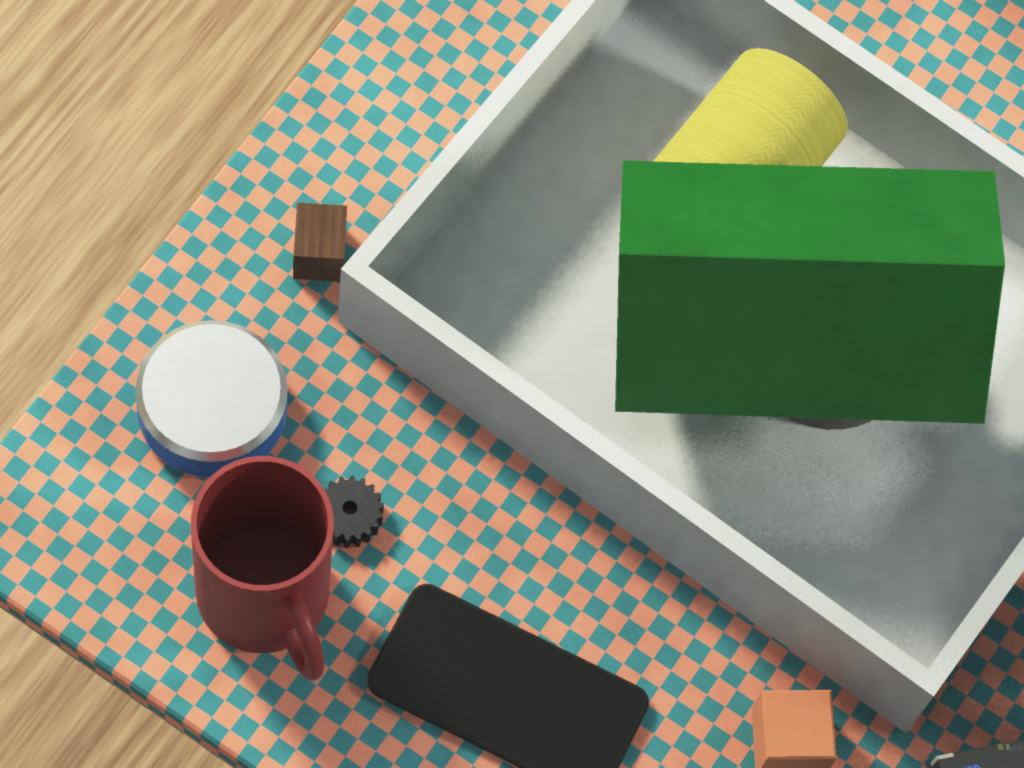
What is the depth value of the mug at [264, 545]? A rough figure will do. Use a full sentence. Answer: The depth of the mug at [264, 545] is 1.7 metres.
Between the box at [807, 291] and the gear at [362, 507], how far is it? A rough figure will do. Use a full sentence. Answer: The segment joining the gear at [362, 507] and the box at [807, 291] has a length of 0.3 metres.
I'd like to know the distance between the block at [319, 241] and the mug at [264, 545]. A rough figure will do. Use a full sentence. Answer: A string stretched from the block at [319, 241] to the mug at [264, 545] would measure 0.2 metres.
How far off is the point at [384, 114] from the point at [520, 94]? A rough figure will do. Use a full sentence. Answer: The distance from the point at [520, 94] to the point at [384, 114] is 0.1 metres.
